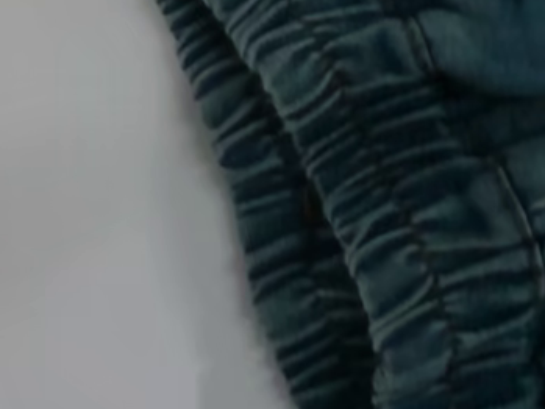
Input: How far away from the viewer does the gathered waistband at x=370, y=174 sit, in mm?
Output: Around 223 mm
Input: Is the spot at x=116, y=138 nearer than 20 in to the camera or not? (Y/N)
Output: Y
